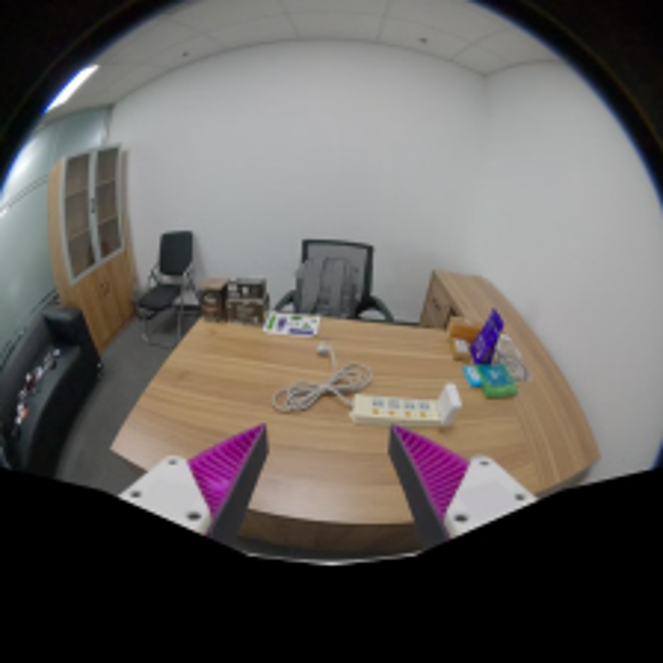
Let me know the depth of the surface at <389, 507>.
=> It's roughly 424 mm from the lens.
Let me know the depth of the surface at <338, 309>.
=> It's roughly 1339 mm from the lens.
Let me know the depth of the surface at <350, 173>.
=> It's roughly 1571 mm from the lens.
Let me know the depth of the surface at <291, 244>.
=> It's roughly 1889 mm from the lens.
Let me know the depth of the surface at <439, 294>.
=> It's roughly 1440 mm from the lens.
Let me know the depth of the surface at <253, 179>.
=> It's roughly 1592 mm from the lens.
